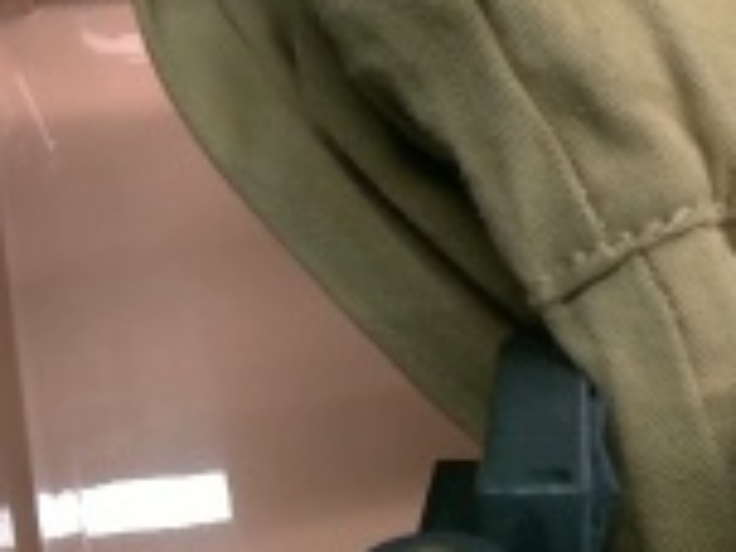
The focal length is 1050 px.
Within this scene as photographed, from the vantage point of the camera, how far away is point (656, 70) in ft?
0.316

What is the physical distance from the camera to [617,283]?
0.092 metres

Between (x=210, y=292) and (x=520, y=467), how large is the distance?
207 millimetres

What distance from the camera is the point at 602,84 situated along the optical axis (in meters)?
0.093

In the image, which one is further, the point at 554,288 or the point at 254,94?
the point at 254,94

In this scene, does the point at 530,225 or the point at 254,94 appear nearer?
the point at 530,225

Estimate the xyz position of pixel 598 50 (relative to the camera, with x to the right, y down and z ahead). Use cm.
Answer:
(2.1, -2.0, 9.3)

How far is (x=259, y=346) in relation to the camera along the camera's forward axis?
0.899 ft

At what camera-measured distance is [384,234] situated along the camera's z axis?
11.1cm

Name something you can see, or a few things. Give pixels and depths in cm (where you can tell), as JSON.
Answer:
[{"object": "pink plastic bin", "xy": [16, 355]}, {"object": "tan garment", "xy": [719, 65], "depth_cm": 10.0}]

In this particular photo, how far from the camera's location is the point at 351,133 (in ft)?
0.359

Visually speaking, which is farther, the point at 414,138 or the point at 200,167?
the point at 200,167

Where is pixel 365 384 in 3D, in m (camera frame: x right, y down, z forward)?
(0.000, 0.028, 0.273)

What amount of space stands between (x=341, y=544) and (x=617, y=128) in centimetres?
18.1

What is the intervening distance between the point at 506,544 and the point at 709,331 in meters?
0.030

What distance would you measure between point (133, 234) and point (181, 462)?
2.39 inches

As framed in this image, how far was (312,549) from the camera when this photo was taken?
253mm

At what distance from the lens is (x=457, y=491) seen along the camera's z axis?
0.088 metres
